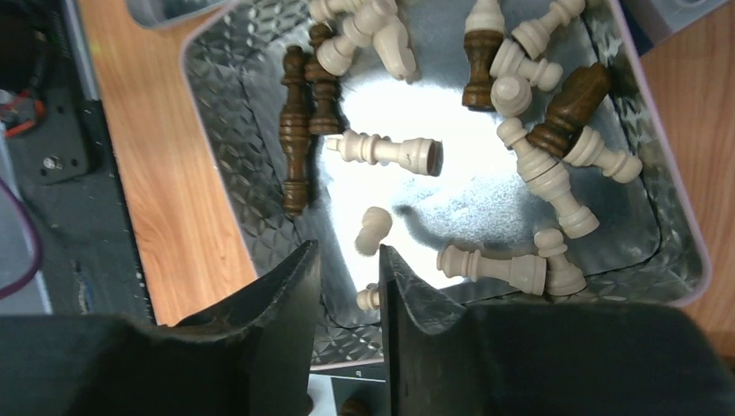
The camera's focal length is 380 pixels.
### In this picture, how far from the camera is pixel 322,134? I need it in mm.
200 mm

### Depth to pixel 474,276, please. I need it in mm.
176 mm

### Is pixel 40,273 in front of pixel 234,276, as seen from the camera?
nope

